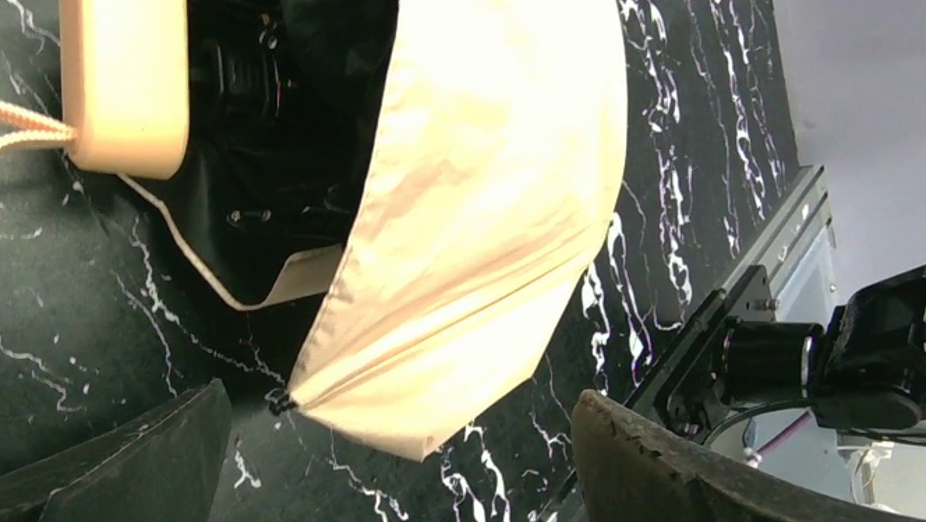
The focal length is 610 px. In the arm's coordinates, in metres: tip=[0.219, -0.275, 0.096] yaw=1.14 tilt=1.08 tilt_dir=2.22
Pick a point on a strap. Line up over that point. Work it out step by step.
Strap: pixel (43, 133)
Going straight down, the gripper lands at: (382, 401)
Gap right in the picture ≈ -0.068 m
Gap up in the picture ≈ 0.062 m
Picture right, in the arm's axes = (cos(yaw), sin(yaw)) = (cos(1.14), sin(1.14)) = (0.418, 0.909)
Picture up, in the arm's axes = (-sin(yaw), cos(yaw)) = (-0.909, 0.418)
Move = gap right × picture right + gap up × picture up = -0.068 × (0.418, 0.909) + 0.062 × (-0.909, 0.418) = (-0.085, -0.036) m
Target = tip + move = (0.219, -0.275) + (-0.085, -0.036) = (0.134, -0.311) m
Distance to move = √((-0.085)² + (-0.036)²) = 0.092 m
Lined up before the move (within 0.02 m)? 0.092 ≥ 0.02, so no
